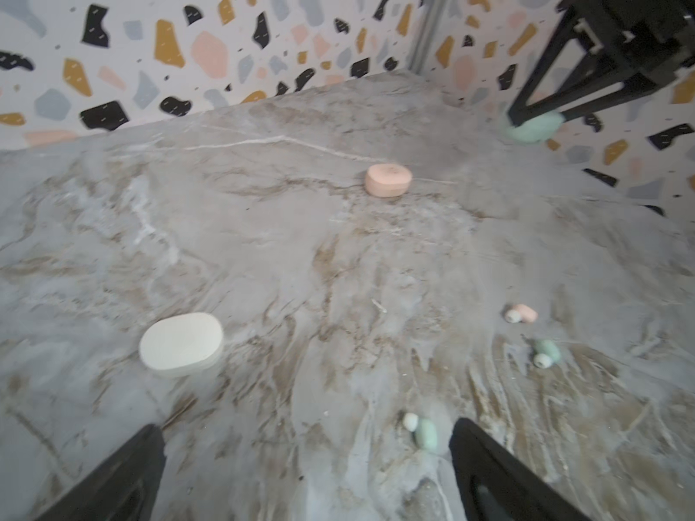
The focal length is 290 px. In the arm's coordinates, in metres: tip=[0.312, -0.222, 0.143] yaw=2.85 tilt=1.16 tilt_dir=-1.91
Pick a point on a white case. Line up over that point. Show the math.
White case: at (181, 343)
Spot straight below the gripper: (281, 491)
Offset right in the image ≈ -0.080 m
Offset up in the image ≈ 0.082 m
Image right, in the arm's axes = (cos(yaw), sin(yaw)) = (cos(2.85), sin(2.85)) = (-0.958, 0.287)
Image up, in the arm's axes = (-sin(yaw), cos(yaw)) = (-0.287, -0.958)
Move = offset right × image right + offset up × image up = -0.080 × (-0.958, 0.287) + 0.082 × (-0.287, -0.958) = (0.053, -0.102) m
New position = tip + move = (0.312, -0.222) + (0.053, -0.102) = (0.365, -0.324) m
Length of the move = √(0.053² + (-0.102)²) = 0.115 m
Lined up already (within 0.02 m)? 0.115 ≥ 0.02, so no
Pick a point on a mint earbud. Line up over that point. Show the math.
Mint earbud: at (425, 433)
Spot straight below the gripper: (281, 491)
Offset right in the image ≈ 0.103 m
Offset up in the image ≈ 0.031 m
Image right, in the arm's axes = (cos(yaw), sin(yaw)) = (cos(2.85), sin(2.85)) = (-0.958, 0.287)
Image up, in the arm's axes = (-sin(yaw), cos(yaw)) = (-0.287, -0.958)
Move = offset right × image right + offset up × image up = 0.103 × (-0.958, 0.287) + 0.031 × (-0.287, -0.958) = (-0.108, 0.000) m
New position = tip + move = (0.312, -0.222) + (-0.108, 0.000) = (0.204, -0.222) m
Length of the move = √((-0.108)² + 0.000²) = 0.108 m
Lined up already (within 0.02 m)? 0.108 ≥ 0.02, so no
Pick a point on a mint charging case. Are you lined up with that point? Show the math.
Mint charging case: at (532, 127)
Spot straight below the gripper: (281, 491)
Offset right in the image ≈ 0.218 m
Offset up in the image ≈ 0.249 m
Image right, in the arm's axes = (cos(yaw), sin(yaw)) = (cos(2.85), sin(2.85)) = (-0.958, 0.287)
Image up, in the arm's axes = (-sin(yaw), cos(yaw)) = (-0.287, -0.958)
Move = offset right × image right + offset up × image up = 0.218 × (-0.958, 0.287) + 0.249 × (-0.287, -0.958) = (-0.280, -0.176) m
New position = tip + move = (0.312, -0.222) + (-0.280, -0.176) = (0.032, -0.398) m
Length of the move = √((-0.280)² + (-0.176)²) = 0.331 m
Lined up (within 0.02 m)? 0.331 ≥ 0.02, so no
